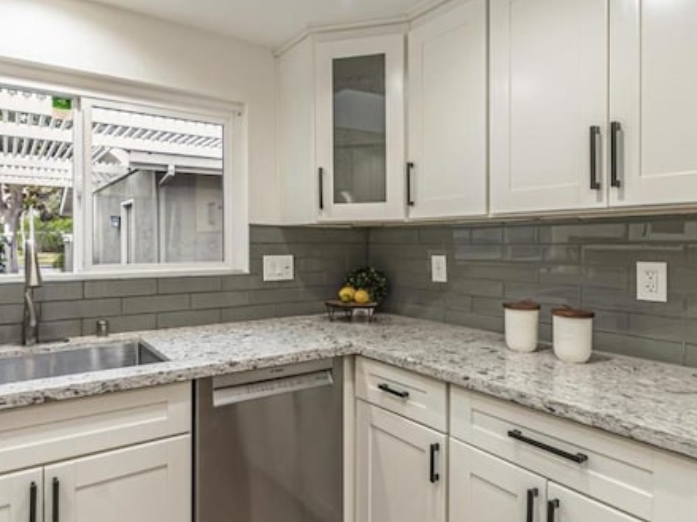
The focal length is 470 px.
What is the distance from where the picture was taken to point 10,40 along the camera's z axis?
5.19ft

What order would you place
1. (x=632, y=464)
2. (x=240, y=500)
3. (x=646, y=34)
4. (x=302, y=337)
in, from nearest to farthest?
(x=632, y=464) → (x=646, y=34) → (x=240, y=500) → (x=302, y=337)

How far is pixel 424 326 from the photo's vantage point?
221cm

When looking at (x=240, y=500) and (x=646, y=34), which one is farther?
(x=240, y=500)

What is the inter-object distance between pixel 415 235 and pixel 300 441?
1159 mm

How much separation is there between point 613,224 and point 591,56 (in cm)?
57

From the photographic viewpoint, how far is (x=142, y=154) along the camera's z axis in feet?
6.64

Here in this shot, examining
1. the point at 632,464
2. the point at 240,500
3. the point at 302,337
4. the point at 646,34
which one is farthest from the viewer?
the point at 302,337

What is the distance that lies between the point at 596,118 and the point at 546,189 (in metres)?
0.24

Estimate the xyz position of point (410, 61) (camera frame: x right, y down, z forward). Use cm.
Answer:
(25, -82, 196)

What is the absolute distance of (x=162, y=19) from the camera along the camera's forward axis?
1.92 meters

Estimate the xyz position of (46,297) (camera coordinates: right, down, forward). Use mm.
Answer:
(-1159, 140, 1707)

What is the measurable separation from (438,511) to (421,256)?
1157mm

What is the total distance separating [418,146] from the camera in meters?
1.95

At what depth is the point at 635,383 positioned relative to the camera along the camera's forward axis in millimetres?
1366

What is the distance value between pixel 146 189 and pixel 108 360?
0.77m

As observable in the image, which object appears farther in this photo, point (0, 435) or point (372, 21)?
point (372, 21)

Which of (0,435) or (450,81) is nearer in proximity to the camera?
(0,435)

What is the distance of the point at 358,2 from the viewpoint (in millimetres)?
1866

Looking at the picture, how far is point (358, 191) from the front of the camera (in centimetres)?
207

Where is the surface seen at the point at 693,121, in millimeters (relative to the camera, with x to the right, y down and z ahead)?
(835, -345, 1250)

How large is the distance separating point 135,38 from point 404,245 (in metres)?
1.55

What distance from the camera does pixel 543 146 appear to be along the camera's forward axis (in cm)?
155
